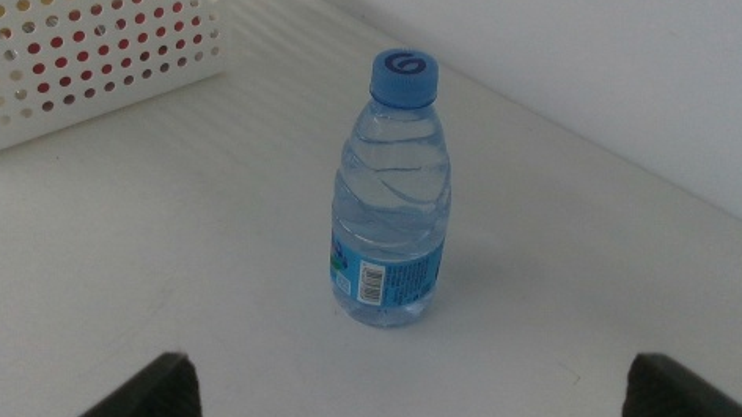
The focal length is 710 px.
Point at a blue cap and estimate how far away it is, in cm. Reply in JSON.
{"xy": [406, 71], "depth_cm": 33.4}
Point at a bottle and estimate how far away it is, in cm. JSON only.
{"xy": [393, 178], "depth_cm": 35.3}
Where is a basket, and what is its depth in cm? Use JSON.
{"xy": [47, 24], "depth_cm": 46.4}
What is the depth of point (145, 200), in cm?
48.5
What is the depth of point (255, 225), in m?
0.47
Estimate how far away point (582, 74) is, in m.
0.57
